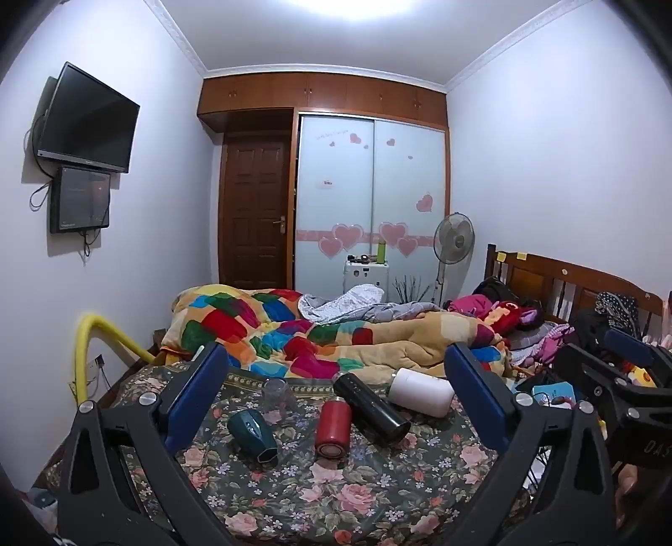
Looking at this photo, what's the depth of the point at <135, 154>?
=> About 1.2 metres
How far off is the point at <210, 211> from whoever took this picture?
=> About 2.7 metres
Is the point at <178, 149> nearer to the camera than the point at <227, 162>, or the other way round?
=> The point at <178, 149>
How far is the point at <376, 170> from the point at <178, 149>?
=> About 1.8 metres
